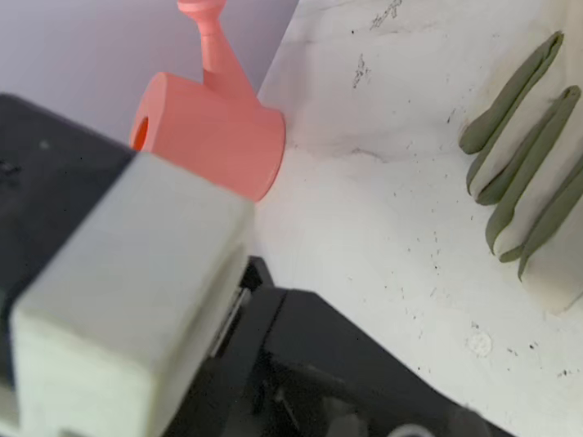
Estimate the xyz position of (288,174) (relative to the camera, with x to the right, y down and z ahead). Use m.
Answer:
(0.001, -0.042, 0.529)

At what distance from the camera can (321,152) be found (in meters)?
0.484

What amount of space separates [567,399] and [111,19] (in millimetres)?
530

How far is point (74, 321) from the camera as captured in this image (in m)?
0.076

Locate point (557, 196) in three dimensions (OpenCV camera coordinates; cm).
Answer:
(13.1, -1.0, 25.3)

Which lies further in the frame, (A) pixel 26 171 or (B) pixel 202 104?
(B) pixel 202 104

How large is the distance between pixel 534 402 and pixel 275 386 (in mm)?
168

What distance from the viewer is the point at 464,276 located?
0.318m

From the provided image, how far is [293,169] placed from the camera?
0.523 meters

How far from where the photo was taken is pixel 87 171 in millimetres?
87

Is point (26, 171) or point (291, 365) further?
point (291, 365)

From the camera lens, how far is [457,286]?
0.322 metres

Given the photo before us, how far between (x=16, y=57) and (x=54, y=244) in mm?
575

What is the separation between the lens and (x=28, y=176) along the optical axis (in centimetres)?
8.4

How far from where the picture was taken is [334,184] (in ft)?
1.495

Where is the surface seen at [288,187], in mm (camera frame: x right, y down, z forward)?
(1, -30, 525)

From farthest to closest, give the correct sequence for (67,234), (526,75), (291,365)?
1. (526,75)
2. (291,365)
3. (67,234)

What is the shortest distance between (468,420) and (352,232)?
1.105 feet

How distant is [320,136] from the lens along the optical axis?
19.37 inches

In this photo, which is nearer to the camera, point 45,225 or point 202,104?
point 45,225

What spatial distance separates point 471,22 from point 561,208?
0.153 metres

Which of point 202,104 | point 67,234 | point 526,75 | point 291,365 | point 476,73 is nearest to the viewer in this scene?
point 67,234
